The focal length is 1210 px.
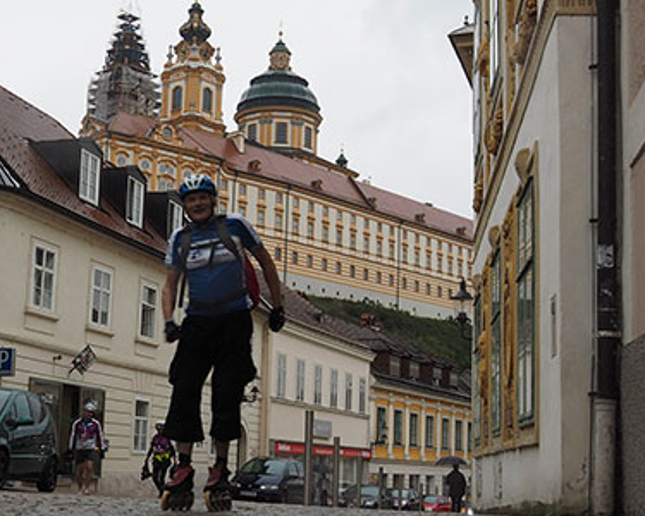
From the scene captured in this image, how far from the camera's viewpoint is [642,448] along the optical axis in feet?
24.6

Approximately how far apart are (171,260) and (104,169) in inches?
1031

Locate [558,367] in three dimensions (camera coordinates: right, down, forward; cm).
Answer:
(169, 79, 894)

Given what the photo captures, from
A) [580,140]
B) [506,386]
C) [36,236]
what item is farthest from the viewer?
[36,236]

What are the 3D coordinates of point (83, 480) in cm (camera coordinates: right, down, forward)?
(-446, 417, 2226)

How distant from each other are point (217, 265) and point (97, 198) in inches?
963

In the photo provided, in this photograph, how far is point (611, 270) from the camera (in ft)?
27.7

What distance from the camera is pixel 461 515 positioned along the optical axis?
9.99m

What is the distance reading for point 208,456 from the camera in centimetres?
3612

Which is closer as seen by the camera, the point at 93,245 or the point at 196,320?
the point at 196,320

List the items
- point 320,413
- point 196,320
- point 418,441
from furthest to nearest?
point 418,441 → point 320,413 → point 196,320

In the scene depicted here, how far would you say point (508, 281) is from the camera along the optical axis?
13919mm

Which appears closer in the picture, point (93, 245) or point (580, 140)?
point (580, 140)

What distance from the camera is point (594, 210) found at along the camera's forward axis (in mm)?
8917

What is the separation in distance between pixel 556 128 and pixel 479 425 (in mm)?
10536

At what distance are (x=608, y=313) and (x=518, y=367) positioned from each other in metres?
4.19

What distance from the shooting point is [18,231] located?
86.1ft

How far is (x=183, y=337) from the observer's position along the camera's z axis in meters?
7.69

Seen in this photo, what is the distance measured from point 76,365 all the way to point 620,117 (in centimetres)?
2132

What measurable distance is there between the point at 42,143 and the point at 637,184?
2449cm

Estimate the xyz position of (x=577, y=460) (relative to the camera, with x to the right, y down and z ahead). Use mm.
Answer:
(1769, 1414, 8655)

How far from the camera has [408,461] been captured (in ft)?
222

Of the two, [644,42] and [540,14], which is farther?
[540,14]
